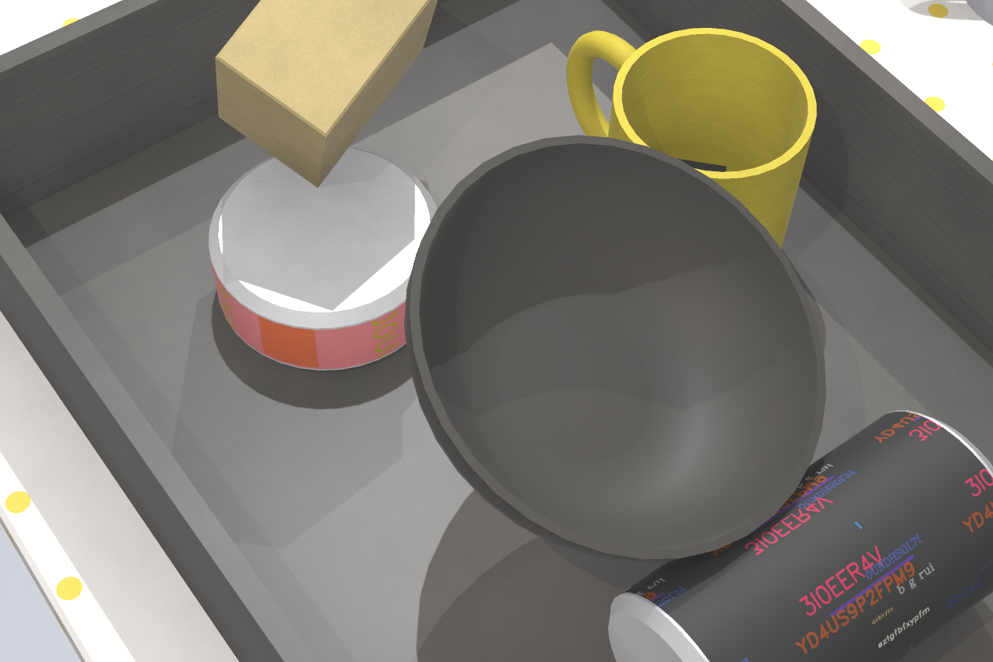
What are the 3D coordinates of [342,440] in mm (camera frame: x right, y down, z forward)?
(-55, 39, 586)

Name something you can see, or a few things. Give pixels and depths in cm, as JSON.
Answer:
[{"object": "can", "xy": [320, 259], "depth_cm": 58.8}]

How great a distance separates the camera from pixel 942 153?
1.907 feet

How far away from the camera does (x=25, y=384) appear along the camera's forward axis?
60.0 cm

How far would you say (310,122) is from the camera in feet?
1.774

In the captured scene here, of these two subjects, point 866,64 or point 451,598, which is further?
point 866,64

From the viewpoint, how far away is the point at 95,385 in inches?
20.16

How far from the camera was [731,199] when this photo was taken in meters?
0.539

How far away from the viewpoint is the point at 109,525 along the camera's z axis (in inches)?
22.36

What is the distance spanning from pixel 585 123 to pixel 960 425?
0.182m

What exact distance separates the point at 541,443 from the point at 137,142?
9.20 inches

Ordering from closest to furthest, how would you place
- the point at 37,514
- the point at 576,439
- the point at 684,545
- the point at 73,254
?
the point at 684,545
the point at 576,439
the point at 37,514
the point at 73,254

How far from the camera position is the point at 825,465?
1.709ft

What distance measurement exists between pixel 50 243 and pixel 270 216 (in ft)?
0.316

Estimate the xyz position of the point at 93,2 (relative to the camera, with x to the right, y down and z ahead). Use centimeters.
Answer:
(-17.5, -14.3, 71.3)

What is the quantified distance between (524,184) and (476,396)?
7.1 cm

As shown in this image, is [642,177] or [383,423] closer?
[642,177]

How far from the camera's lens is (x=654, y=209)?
55.0 centimetres
